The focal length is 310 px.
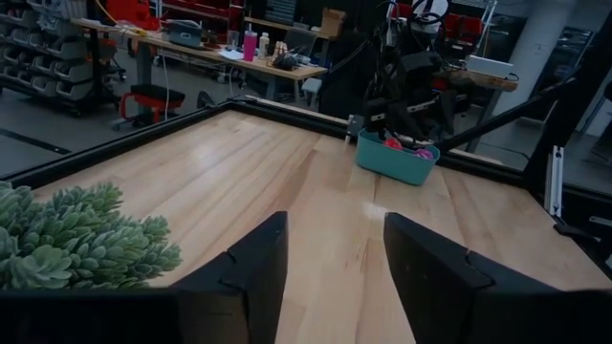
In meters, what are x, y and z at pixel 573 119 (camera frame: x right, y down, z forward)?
(0.533, -0.111, 0.615)

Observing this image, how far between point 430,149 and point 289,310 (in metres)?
0.47

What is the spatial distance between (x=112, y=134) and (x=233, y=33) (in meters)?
1.31

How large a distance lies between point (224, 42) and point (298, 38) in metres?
1.07

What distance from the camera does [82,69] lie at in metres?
2.66

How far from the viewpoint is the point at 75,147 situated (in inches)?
87.72

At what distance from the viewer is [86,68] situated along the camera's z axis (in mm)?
2699

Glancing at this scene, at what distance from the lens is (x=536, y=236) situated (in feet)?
1.64

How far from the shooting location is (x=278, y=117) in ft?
2.56

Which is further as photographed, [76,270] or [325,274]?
[325,274]

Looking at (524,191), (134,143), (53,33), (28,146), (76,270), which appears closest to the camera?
(76,270)

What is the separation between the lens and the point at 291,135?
703 millimetres

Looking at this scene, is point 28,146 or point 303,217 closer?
point 303,217

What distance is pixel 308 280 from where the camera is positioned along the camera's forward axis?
0.31m

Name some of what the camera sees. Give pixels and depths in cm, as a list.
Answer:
- produce (424, 153): 58.5 cm
- tupperware (394, 165): 57.7 cm

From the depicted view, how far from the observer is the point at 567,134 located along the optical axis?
62.8 cm

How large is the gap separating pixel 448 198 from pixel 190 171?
0.45m

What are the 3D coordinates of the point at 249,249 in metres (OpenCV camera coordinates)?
(-0.014, 0.018, 0.075)
